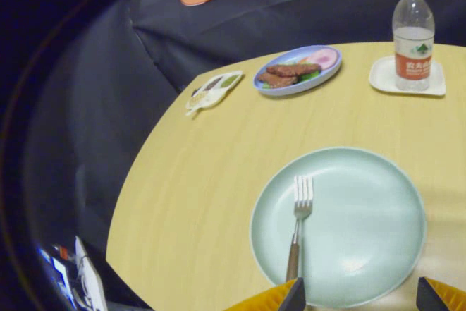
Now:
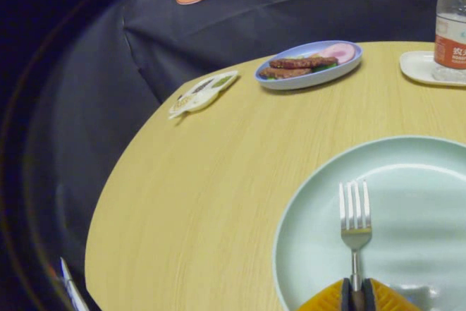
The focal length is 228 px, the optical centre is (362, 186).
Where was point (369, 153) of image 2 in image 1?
[315, 159]
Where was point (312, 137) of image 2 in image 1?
[288, 141]
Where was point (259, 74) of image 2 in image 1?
[257, 78]
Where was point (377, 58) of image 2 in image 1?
[354, 66]
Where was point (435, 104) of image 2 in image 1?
[388, 113]
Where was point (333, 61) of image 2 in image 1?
[316, 69]
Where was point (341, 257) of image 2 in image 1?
[289, 225]
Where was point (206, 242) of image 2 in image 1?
[214, 213]
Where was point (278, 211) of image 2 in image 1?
[259, 194]
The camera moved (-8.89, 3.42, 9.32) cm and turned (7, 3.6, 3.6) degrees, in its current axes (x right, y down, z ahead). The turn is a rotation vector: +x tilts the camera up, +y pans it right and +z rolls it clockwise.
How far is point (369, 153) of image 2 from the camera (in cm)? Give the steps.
In image 1: (315, 159)
Lens distortion: too large to triangulate
Estimated depth ≈ 20.4 cm
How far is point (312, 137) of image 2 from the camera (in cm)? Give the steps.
In image 1: (288, 141)
Lens distortion: too large to triangulate
Estimated depth ≈ 26.0 cm
